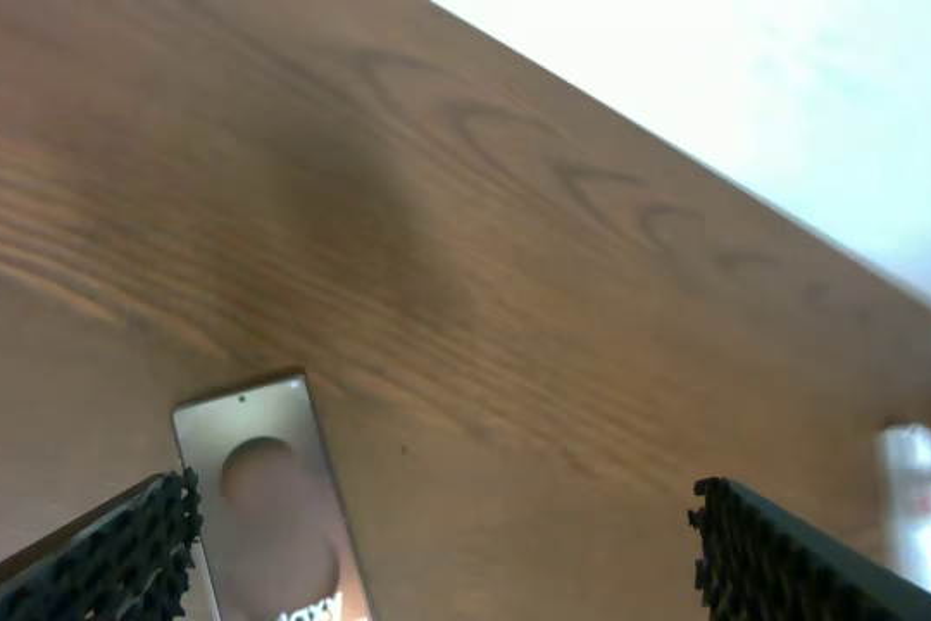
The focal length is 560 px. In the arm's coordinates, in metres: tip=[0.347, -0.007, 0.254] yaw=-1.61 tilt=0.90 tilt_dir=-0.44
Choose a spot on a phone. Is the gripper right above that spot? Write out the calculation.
Phone: at (281, 566)
Where the gripper would land: (253, 512)
Error right in the picture ≈ 0.019 m
Error up in the picture ≈ -0.028 m
Picture right, in the arm's axes = (cos(yaw), sin(yaw)) = (cos(-1.61), sin(-1.61)) = (-0.039, -0.999)
Picture up, in the arm's axes = (-sin(yaw), cos(yaw)) = (0.999, -0.039)
Move = error right × picture right + error up × picture up = 0.019 × (-0.039, -0.999) + (-0.028) × (0.999, -0.039) = (-0.029, -0.018) m
Target = tip + move = (0.347, -0.007) + (-0.029, -0.018) = (0.318, -0.025) m
Distance to move = √((-0.029)² + (-0.018)²) = 0.034 m
Lined up (within 0.02 m)? 0.034 ≥ 0.02, so no
